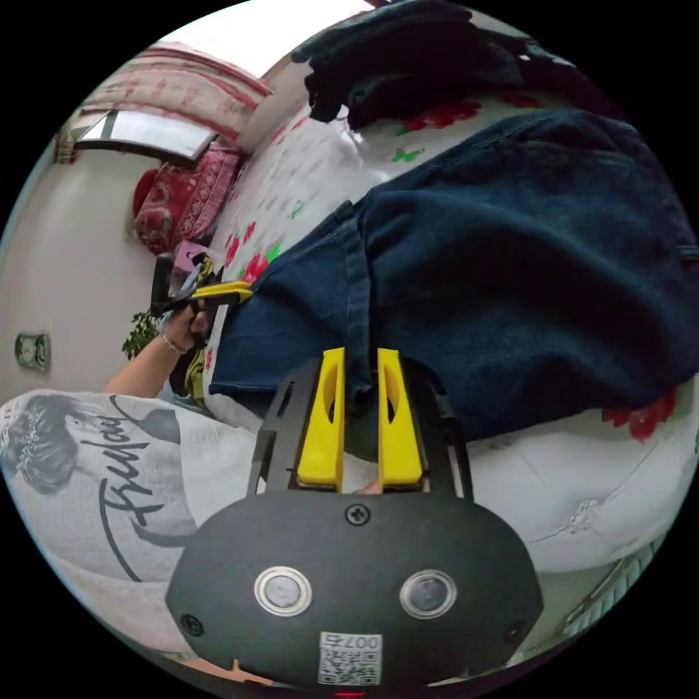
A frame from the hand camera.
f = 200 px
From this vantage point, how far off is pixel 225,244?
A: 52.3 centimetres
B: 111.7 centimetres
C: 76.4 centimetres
C
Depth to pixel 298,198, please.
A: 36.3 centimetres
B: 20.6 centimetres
A
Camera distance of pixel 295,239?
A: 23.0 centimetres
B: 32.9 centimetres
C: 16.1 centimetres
B
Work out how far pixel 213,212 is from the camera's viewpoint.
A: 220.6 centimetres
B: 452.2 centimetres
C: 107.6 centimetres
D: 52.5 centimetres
C
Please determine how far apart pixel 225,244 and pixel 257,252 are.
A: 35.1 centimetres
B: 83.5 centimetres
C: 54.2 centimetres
C
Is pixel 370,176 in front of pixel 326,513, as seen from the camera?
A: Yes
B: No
B
